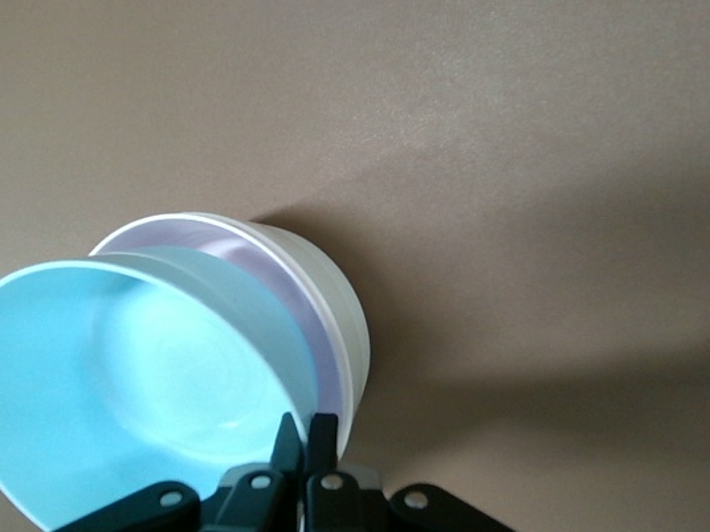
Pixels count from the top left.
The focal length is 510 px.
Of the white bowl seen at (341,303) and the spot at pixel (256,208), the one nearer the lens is the white bowl seen at (341,303).
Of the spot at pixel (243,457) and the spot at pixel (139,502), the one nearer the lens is the spot at pixel (139,502).
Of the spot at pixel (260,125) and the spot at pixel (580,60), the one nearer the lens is the spot at pixel (580,60).
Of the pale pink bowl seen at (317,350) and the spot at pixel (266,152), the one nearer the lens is the pale pink bowl seen at (317,350).
